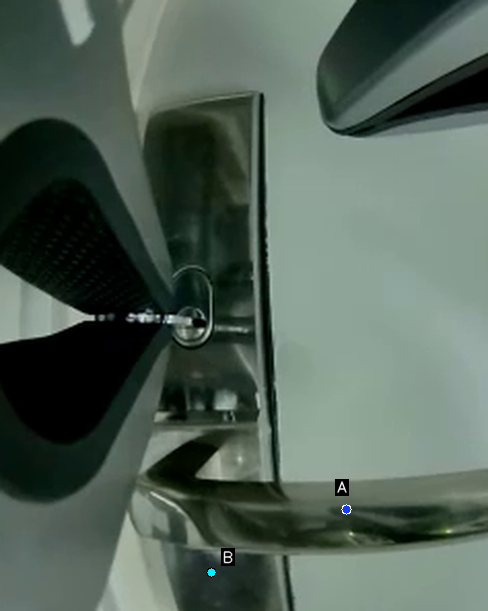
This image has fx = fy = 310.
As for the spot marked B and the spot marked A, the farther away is the spot marked B.
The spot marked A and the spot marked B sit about 11.9 cm from each other.
